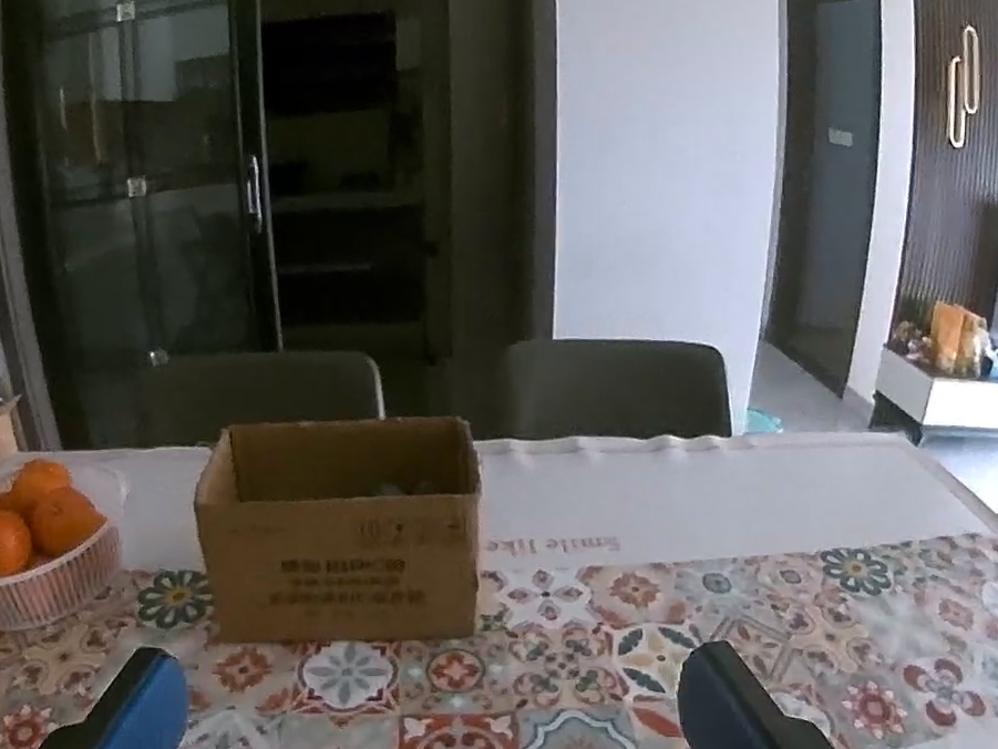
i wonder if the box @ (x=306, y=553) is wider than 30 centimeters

No

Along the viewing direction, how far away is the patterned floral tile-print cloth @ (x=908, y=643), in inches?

About 21.3 inches

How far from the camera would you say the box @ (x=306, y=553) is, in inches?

About 21.6 inches

